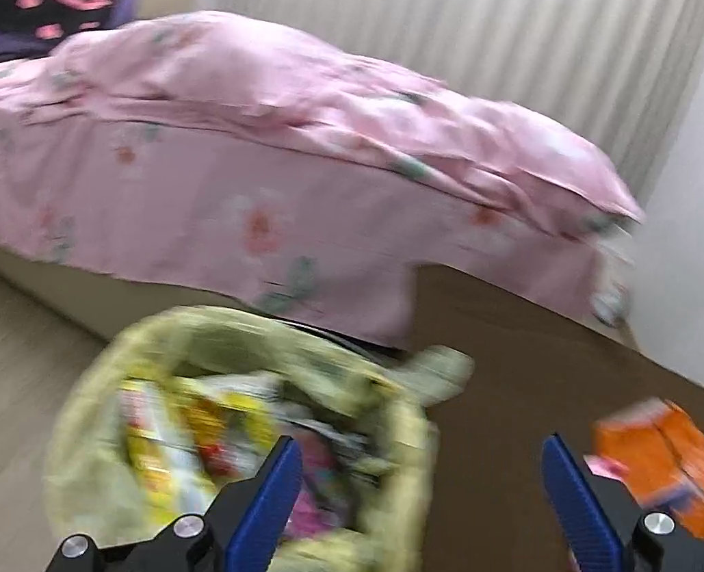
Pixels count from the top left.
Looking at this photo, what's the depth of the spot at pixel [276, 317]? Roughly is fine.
26 inches
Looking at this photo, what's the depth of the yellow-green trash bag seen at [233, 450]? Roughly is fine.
10 inches
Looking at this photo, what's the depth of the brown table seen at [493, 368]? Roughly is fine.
13 inches
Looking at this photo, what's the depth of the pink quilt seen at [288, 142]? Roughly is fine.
21 inches
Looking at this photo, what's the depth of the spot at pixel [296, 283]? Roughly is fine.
25 inches
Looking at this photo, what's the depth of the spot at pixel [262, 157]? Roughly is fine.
22 inches
